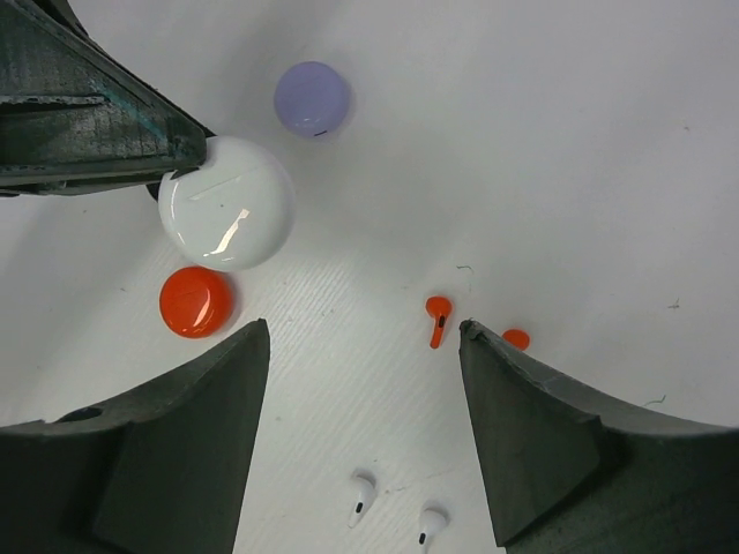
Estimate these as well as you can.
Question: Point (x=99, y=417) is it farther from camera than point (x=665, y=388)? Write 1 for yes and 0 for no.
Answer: 0

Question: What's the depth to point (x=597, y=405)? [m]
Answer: Around 0.080 meters.

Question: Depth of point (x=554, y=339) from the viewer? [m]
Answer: That's 0.276 meters.

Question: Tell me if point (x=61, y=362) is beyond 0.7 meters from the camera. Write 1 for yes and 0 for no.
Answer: 0

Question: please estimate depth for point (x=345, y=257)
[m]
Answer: It's about 0.300 meters away.

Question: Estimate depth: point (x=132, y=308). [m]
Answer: Approximately 0.325 meters.

